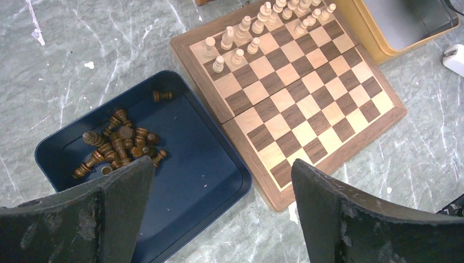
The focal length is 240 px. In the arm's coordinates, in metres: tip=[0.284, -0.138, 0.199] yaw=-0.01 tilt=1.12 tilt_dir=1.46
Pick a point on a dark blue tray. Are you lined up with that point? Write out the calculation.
Dark blue tray: at (202, 182)
Where the gripper would land if lowered straight down: (199, 175)
Error right in the image ~ 0.003 m
Error up in the image ~ -0.010 m
Image right, in the arm's axes = (cos(yaw), sin(yaw)) = (cos(-0.01), sin(-0.01)) = (1.000, -0.010)
Image up, in the arm's axes = (-sin(yaw), cos(yaw)) = (0.010, 1.000)
Move = error right * image right + error up * image up = 0.003 * (1.000, -0.010) + (-0.010) * (0.010, 1.000) = (0.003, -0.010) m
New position = tip + move = (0.284, -0.138) + (0.003, -0.010) = (0.287, -0.148) m
Distance to move = sqrt(0.003**2 + (-0.010)**2) = 0.010 m
Lined up (within 0.02 m)? 0.010 < 0.02, so yes
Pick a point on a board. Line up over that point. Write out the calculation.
Board: at (305, 102)
Where the gripper would land if lowered straight down: (199, 175)
Error right in the image ~ 0.153 m
Error up in the image ~ 0.111 m
Image right, in the arm's axes = (cos(yaw), sin(yaw)) = (cos(-0.01), sin(-0.01)) = (1.000, -0.010)
Image up, in the arm's axes = (-sin(yaw), cos(yaw)) = (0.010, 1.000)
Move = error right * image right + error up * image up = 0.153 * (1.000, -0.010) + 0.111 * (0.010, 1.000) = (0.154, 0.109) m
New position = tip + move = (0.284, -0.138) + (0.154, 0.109) = (0.438, -0.029) m
Distance to move = sqrt(0.154**2 + 0.109**2) = 0.189 m
Lined up before the move (within 0.02 m)? 0.189 >= 0.02, so no
